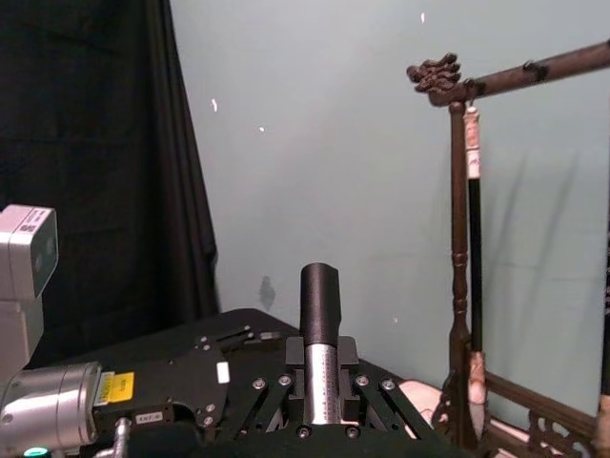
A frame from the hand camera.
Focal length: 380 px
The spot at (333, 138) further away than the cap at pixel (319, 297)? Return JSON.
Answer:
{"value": true}
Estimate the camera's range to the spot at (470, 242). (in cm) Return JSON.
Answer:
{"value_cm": 28.3}
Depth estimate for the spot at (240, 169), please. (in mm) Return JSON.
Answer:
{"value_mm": 764}
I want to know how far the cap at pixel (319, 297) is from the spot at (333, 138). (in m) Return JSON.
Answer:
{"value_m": 0.416}
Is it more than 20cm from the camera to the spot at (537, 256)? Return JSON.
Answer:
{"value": true}
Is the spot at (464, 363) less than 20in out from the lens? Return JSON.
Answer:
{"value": true}
